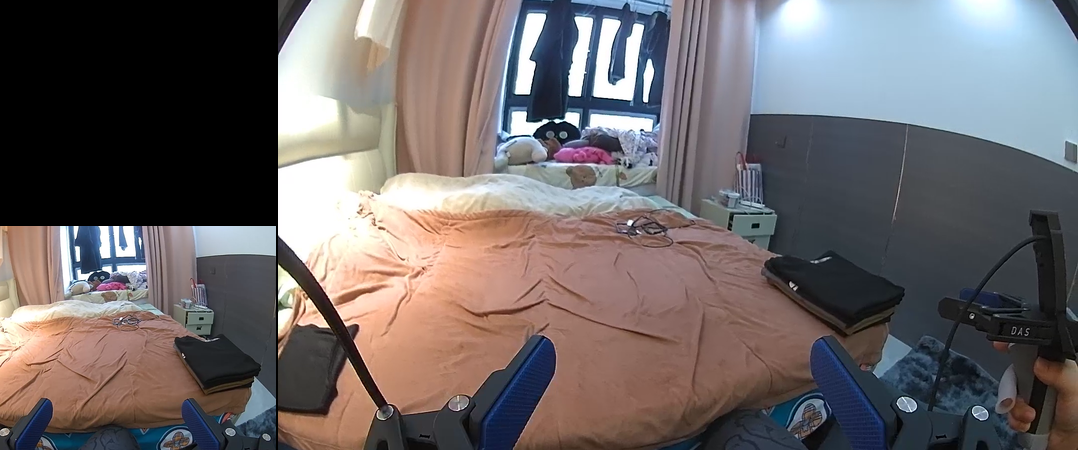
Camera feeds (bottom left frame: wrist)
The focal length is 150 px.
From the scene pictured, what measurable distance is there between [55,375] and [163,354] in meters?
0.54

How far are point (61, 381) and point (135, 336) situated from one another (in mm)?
573

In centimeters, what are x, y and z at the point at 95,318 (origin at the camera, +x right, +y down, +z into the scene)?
(-39.0, -18.5, 140.1)

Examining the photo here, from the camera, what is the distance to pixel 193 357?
0.66 m

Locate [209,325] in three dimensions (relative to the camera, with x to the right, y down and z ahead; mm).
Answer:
(1024, -199, 2087)

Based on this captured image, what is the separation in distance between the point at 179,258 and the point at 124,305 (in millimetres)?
1184

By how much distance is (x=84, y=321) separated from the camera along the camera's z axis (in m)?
1.34

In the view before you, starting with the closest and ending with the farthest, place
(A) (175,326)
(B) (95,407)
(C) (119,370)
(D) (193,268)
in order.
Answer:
1. (B) (95,407)
2. (C) (119,370)
3. (A) (175,326)
4. (D) (193,268)

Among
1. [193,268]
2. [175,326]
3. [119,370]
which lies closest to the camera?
[119,370]

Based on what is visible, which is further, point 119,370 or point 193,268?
point 193,268

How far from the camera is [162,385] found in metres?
0.59

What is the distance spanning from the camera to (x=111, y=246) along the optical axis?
2434 millimetres

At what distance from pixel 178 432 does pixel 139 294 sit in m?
1.99

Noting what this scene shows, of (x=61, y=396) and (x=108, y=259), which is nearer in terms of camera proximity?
(x=61, y=396)

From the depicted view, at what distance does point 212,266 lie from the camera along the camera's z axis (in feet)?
5.59

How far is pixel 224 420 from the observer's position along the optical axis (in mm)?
630

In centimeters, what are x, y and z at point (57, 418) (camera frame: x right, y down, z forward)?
(-26.6, 26.8, 42.9)

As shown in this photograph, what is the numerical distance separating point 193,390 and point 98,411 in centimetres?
36.0

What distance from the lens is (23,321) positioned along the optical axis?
47.12 inches

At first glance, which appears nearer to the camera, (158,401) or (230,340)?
(158,401)

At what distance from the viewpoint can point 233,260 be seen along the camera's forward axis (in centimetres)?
134.5

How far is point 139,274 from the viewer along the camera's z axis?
232.1 centimetres

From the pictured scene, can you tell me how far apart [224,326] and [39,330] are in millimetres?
2021
